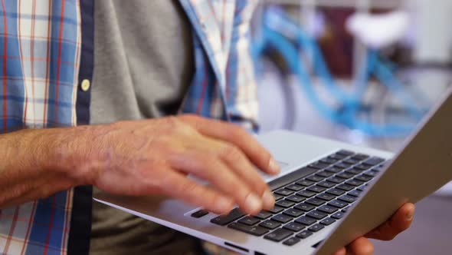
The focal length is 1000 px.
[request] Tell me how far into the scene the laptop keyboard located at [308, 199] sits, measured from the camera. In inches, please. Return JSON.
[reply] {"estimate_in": 37.0}
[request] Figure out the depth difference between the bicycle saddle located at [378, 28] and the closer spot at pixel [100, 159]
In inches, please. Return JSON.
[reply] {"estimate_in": 114.7}
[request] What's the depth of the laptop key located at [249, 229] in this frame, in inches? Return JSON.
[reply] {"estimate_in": 34.0}
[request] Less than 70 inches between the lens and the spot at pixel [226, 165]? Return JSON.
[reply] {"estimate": true}
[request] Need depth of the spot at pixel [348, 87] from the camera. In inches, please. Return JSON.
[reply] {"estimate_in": 174.8}
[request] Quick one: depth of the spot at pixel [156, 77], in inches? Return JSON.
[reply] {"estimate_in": 44.7}
